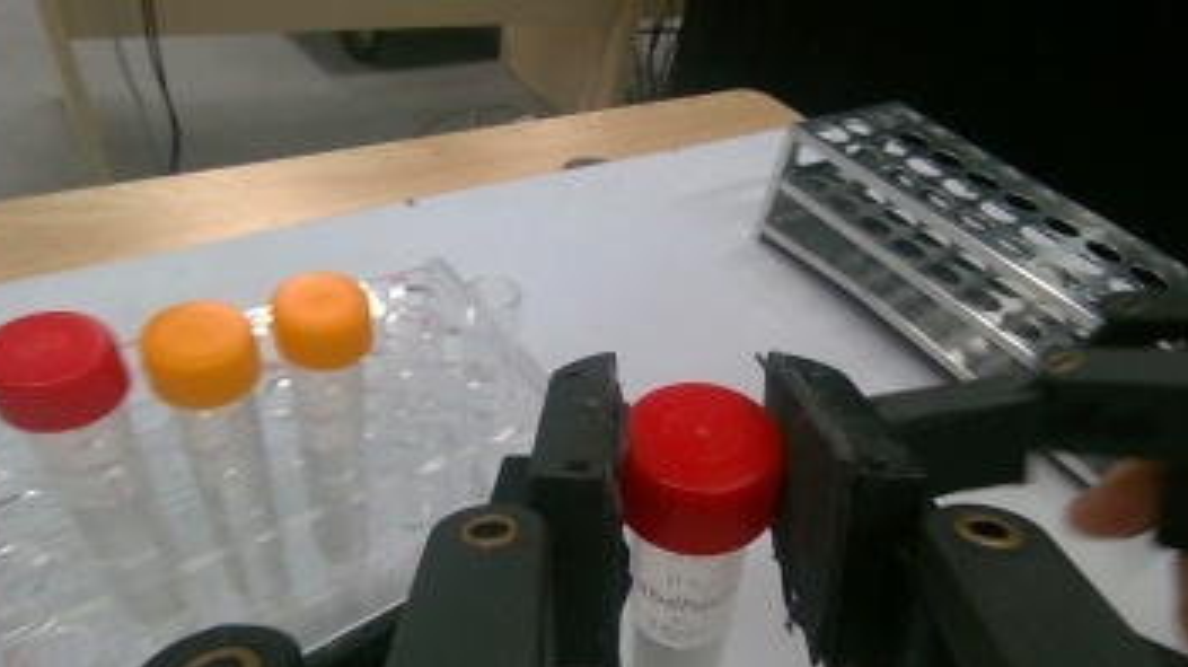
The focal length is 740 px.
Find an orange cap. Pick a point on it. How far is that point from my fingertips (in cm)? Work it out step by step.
Where the fingertips would meet: pixel (681, 419), depth ≈ 11.2 cm
Orange cap: pixel (201, 343), depth ≈ 14.1 cm
Forward = object depth − fingertip depth = 14.1 − 11.2 = 2.9 cm
Right of the fingertips ≈ -8.9 cm
Down from the fingertips ≈ -1.4 cm
Distance = √(forward² + right² + down²) = √(2.9² + (-8.9)² + (-1.4)²) = 9.5 cm
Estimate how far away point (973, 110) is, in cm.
105.5
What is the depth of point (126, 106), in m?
1.667
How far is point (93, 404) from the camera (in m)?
0.129
